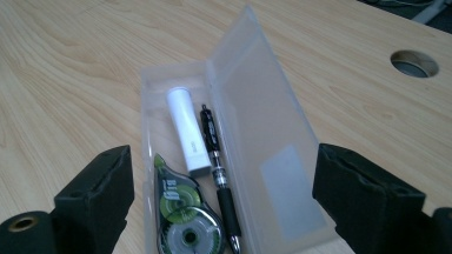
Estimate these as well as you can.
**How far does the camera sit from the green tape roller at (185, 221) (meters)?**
approx. 0.187 m

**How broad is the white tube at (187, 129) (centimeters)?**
approx. 1.9 cm

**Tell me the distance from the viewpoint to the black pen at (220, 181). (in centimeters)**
approx. 20.7 cm

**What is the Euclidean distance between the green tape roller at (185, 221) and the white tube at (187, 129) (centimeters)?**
approx. 8.0 cm

